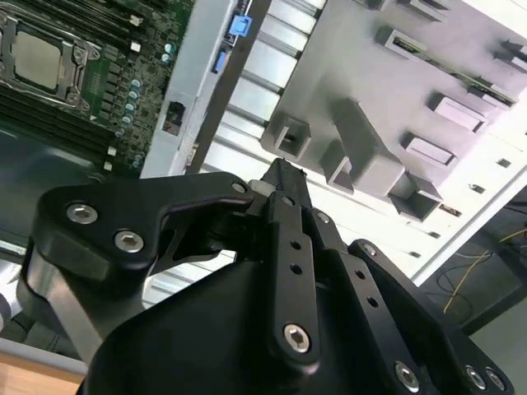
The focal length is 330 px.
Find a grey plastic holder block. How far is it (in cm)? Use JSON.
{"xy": [335, 164], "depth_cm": 34.4}
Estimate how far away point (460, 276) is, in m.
1.56
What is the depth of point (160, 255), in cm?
9.5
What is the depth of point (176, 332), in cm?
6.1
